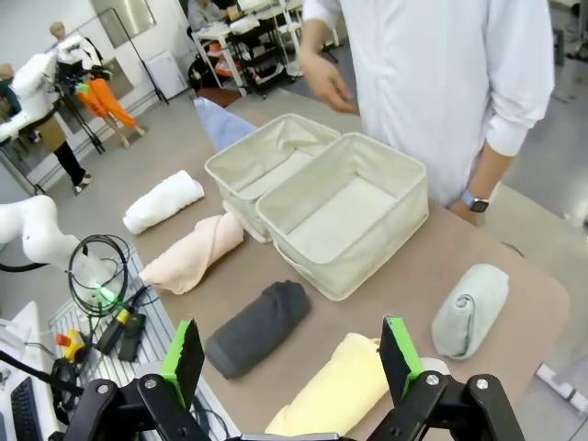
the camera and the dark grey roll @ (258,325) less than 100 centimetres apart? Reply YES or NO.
YES

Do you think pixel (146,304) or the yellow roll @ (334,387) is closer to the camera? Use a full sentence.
Comparing pixel (146,304) and the yellow roll @ (334,387), the smaller distance from the camera belongs to the yellow roll @ (334,387).

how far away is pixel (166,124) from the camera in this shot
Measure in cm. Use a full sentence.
Pixel (166,124) is at a depth of 344.1 centimetres.

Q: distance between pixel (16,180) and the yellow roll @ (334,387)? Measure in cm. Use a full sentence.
Measured point to point, pixel (16,180) and the yellow roll @ (334,387) are 441.8 centimetres apart.

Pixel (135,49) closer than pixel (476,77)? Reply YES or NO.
NO

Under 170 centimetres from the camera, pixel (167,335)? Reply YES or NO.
YES

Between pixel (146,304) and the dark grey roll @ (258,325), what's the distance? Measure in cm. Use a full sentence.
Measured in 3D, the distance from pixel (146,304) to the dark grey roll @ (258,325) is 54.3 centimetres.

